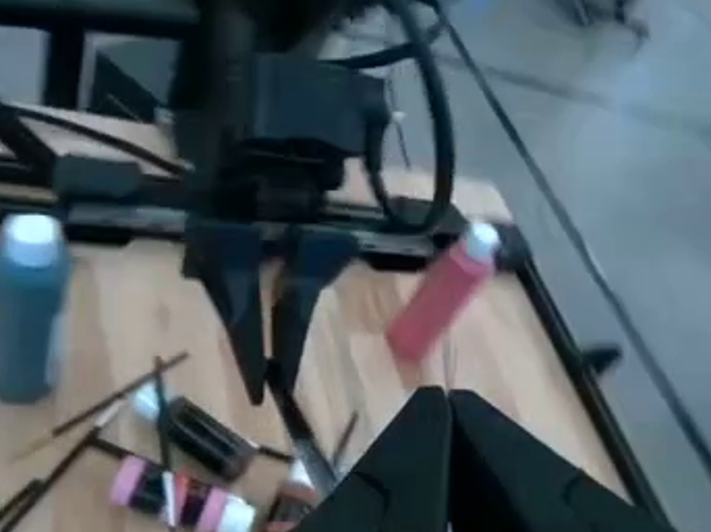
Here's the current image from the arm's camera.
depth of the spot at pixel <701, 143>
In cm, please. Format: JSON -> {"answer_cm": 411.2}
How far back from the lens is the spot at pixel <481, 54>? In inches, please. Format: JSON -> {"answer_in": 146.0}
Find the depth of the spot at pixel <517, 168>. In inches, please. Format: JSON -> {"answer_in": 117.7}
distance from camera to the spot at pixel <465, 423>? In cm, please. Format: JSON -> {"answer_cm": 8.9}
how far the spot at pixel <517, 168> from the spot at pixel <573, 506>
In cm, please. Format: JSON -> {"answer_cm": 304.3}
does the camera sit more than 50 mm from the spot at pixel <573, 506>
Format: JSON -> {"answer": true}
